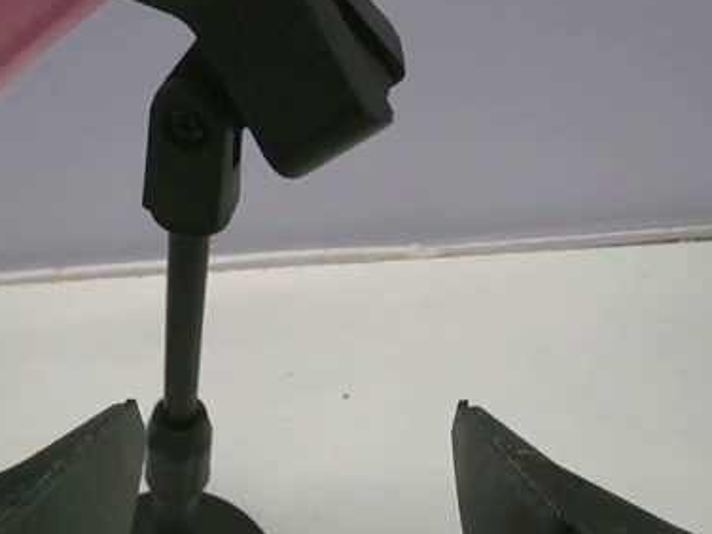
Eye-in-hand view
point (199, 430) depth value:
25.7cm.
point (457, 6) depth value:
48.1cm.
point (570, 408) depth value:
49.8cm.
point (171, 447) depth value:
25.5cm.
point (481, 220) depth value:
61.9cm.
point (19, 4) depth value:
15.3cm.
